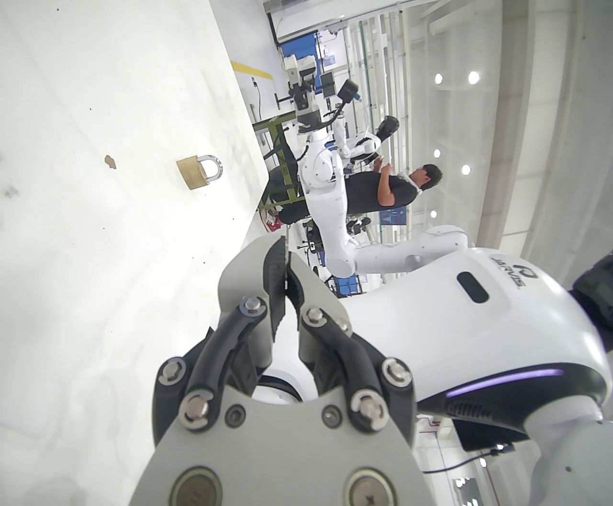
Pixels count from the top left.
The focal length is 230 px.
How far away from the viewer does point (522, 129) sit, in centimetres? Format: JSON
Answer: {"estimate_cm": 280.1}
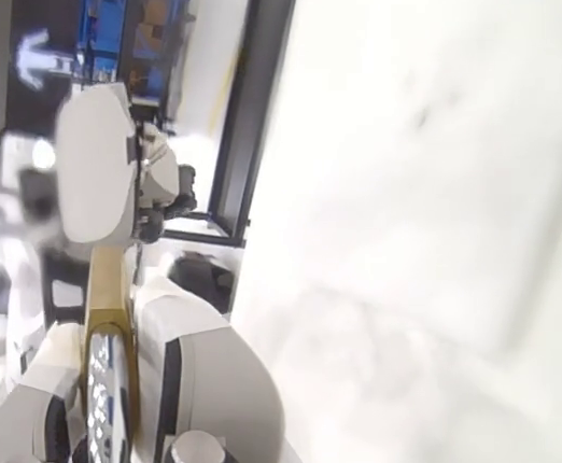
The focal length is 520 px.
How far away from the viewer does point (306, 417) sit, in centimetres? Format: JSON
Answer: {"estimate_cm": 41.4}
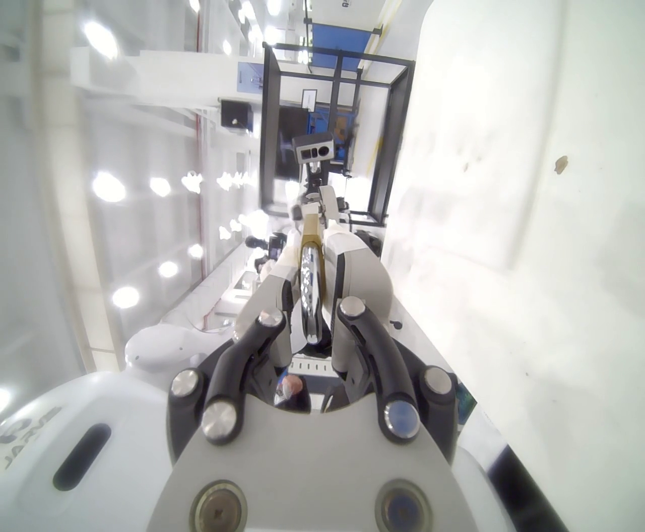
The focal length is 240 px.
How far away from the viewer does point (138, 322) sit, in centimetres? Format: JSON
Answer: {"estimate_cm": 430.6}
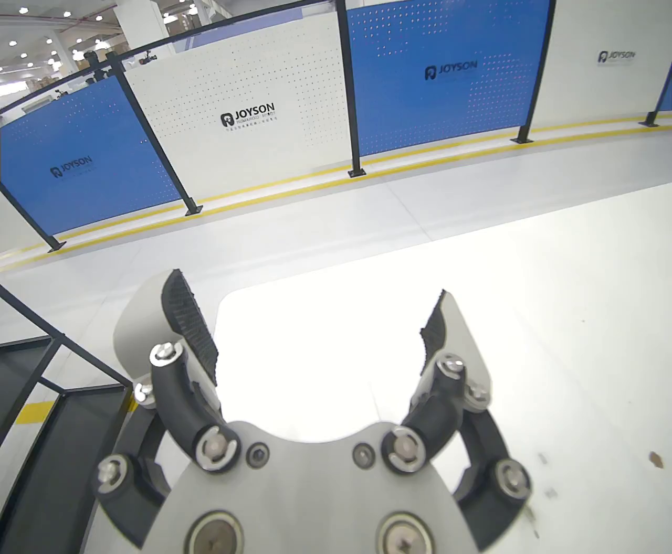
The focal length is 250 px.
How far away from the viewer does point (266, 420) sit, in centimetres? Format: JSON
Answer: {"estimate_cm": 27.0}
